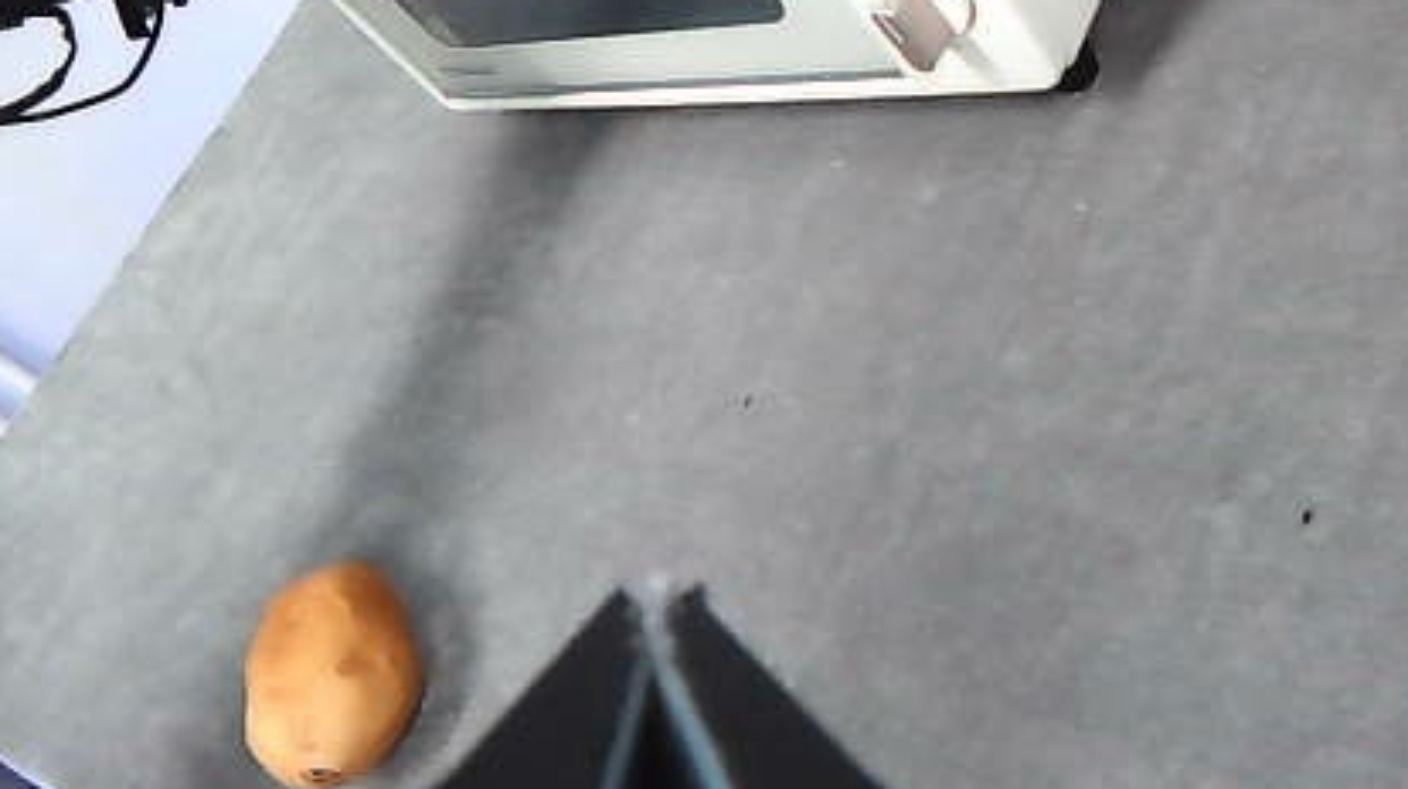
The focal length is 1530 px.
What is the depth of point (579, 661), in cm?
11.3
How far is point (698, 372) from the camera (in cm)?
60.9
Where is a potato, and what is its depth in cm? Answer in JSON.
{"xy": [334, 658], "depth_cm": 56.5}
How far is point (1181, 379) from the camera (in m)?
0.479
